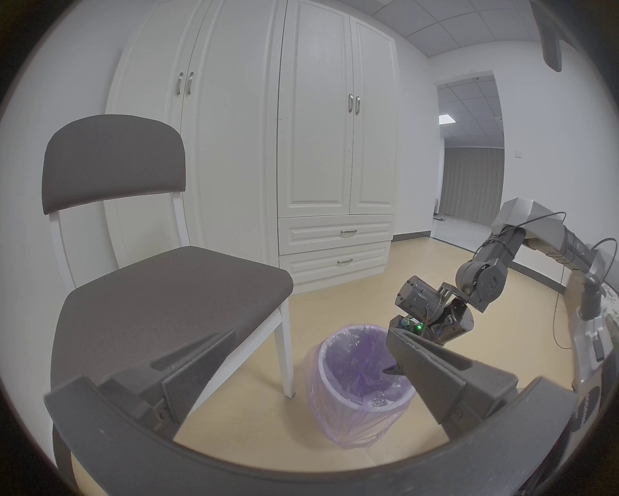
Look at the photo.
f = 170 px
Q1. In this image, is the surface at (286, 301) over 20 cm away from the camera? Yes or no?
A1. yes

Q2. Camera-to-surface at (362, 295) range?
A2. Roughly 93.9 cm from the viewpoint.

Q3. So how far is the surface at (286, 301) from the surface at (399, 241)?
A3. Just about 211.4 cm.

